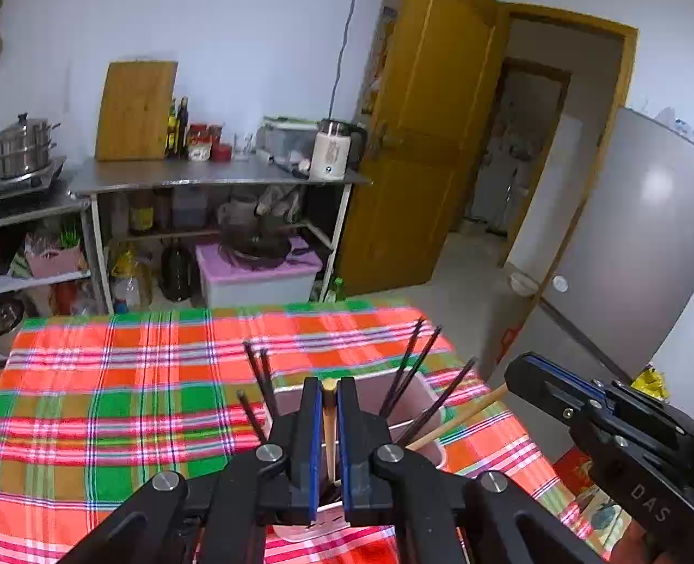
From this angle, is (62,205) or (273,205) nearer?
(62,205)

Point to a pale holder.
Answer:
(419,409)

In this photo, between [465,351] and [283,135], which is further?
[465,351]

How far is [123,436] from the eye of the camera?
0.286 meters

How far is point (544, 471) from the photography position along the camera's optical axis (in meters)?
0.368

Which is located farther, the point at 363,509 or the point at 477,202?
the point at 477,202

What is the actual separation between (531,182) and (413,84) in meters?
1.832

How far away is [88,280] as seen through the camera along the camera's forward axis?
1.039m

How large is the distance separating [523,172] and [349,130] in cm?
321.1

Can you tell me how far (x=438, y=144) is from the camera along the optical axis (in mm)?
1661

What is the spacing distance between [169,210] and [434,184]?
1.406 metres

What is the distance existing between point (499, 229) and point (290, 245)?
3.190 metres

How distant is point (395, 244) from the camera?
1919 mm

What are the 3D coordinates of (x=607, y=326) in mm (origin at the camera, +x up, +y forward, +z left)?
(-134, 862, -872)

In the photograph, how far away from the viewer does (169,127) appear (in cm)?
119.6

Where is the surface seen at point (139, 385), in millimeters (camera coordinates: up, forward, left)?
(-131, 358, 268)

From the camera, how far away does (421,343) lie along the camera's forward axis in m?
0.571

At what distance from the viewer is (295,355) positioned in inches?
19.19
